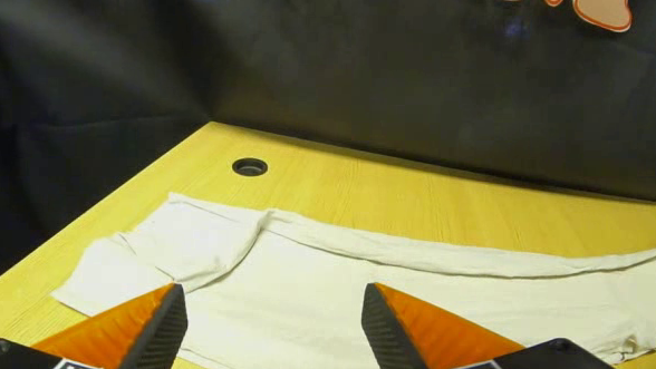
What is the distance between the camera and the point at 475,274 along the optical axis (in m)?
0.29

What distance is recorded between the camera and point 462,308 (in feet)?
0.84

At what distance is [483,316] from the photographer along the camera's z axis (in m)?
0.25

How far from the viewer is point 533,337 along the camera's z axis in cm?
22.9

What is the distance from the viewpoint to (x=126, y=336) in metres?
0.08

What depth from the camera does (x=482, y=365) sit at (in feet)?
0.24
